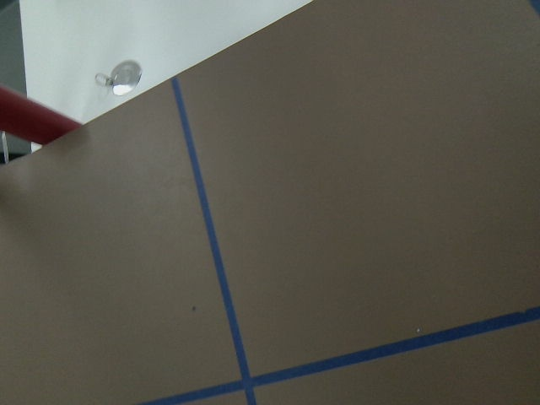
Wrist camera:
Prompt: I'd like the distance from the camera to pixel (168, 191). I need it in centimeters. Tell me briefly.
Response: Depth: 49.1 cm.

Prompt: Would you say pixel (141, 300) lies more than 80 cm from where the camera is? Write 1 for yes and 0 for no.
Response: 0

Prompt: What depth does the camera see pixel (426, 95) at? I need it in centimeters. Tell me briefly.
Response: Its depth is about 39.9 cm.

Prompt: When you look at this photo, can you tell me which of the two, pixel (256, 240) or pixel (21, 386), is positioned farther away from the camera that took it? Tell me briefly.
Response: Pixel (21, 386) is the farther one.

